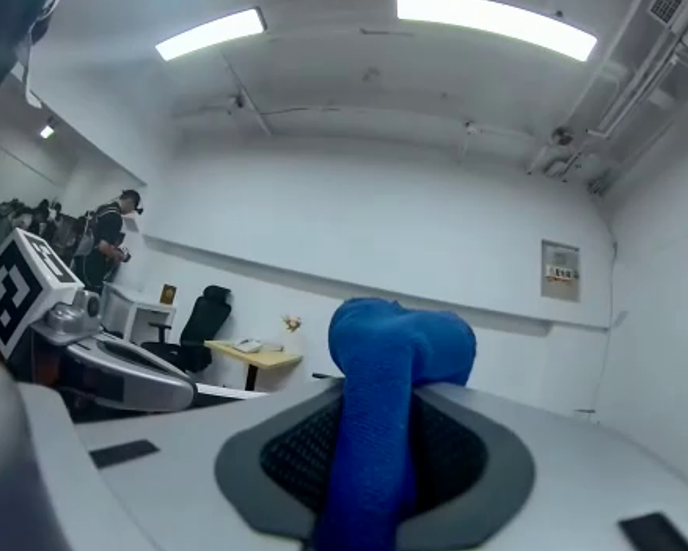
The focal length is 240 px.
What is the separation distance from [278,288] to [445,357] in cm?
235.6

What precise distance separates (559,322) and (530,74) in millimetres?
2189

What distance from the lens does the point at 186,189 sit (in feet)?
9.420

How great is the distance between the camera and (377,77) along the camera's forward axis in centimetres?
178.5

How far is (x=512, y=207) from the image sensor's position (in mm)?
1899

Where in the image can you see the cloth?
[382, 488]

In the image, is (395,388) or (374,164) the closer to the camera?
(395,388)

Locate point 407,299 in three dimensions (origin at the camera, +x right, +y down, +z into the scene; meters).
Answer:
(0.555, 0.212, 2.026)

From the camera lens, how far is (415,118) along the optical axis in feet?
6.285

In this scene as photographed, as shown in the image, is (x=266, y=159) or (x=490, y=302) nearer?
(x=490, y=302)

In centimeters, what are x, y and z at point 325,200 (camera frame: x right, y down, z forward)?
(-19.3, -76.3, 234.9)

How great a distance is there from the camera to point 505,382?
1.680 metres

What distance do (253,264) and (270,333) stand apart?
29.19 inches

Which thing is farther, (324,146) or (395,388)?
(324,146)

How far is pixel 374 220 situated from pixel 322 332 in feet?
3.758

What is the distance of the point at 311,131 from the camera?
254.6 centimetres

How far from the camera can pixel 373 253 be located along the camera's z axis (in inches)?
83.79

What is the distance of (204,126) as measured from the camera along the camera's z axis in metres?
2.867
